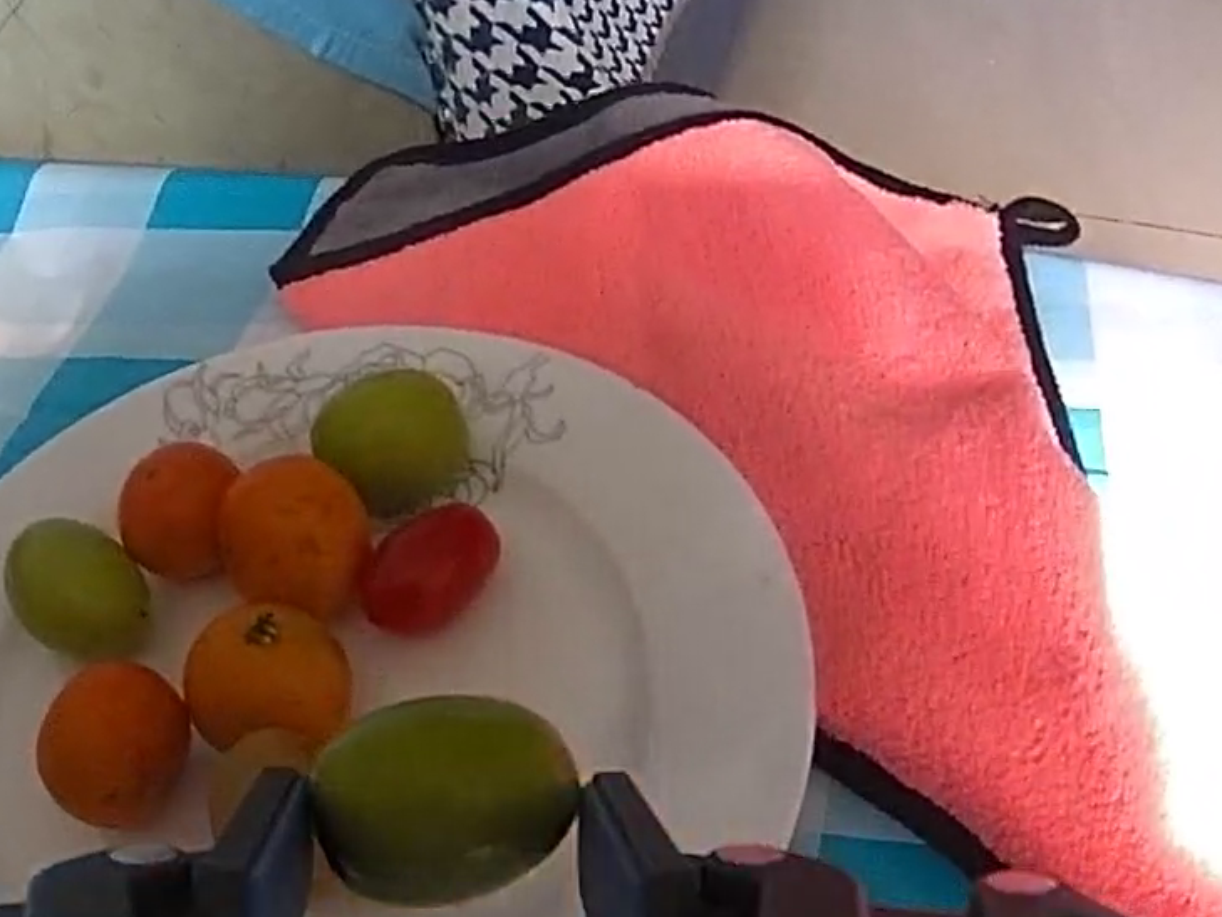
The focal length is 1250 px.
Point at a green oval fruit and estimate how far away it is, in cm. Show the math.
Position in the image: (79, 594)
Edge pixels: (58, 650), (98, 529)
Apparent span = √((98 − 58)² + (650 − 529)²) = 127 px
True span ≈ 2.7 cm
Distance from the camera = focal length × true span ÷ apparent span = 1250 × 2.7 ÷ 127 = 26.6 cm
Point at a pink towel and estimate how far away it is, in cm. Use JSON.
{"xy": [833, 321], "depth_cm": 25.6}
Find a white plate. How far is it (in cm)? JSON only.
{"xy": [637, 609], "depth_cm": 24.0}
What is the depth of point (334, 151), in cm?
39.5
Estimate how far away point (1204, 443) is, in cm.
24.5
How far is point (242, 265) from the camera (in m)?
0.37
